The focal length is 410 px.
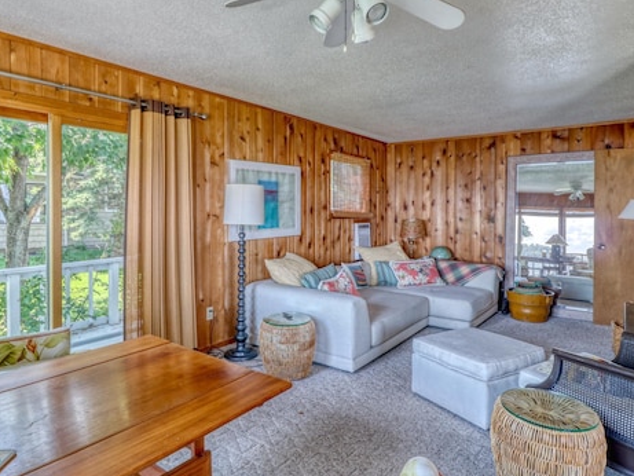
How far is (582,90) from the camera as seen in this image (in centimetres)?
346

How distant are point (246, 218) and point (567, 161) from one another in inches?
163

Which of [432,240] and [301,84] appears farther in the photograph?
[432,240]

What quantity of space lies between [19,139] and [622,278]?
6.03 m

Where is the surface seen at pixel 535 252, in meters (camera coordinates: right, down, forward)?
(2.84, 0.18, 5.39)

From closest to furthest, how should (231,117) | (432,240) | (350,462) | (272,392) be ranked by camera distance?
(272,392)
(350,462)
(231,117)
(432,240)

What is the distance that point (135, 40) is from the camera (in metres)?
2.45

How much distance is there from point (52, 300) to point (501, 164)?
5243 mm

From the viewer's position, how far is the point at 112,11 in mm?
2073

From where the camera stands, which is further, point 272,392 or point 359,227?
point 359,227

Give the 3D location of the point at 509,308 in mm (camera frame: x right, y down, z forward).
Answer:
(2435, 888, 5268)

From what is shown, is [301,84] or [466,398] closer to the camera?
[466,398]

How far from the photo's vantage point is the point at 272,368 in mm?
3181

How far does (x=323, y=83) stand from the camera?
10.9 ft

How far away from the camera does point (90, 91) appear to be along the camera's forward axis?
2787 mm

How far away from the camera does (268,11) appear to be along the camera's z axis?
2.08m

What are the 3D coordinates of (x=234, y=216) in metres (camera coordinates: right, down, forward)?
(-0.70, -0.19, 3.41)

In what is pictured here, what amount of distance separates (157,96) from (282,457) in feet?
9.06

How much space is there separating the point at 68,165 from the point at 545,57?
3.39 meters

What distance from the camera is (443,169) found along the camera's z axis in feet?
19.4

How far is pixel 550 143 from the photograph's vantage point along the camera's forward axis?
516cm

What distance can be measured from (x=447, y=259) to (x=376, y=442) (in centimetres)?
374

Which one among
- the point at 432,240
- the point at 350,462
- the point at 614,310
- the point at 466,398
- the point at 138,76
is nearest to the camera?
the point at 350,462
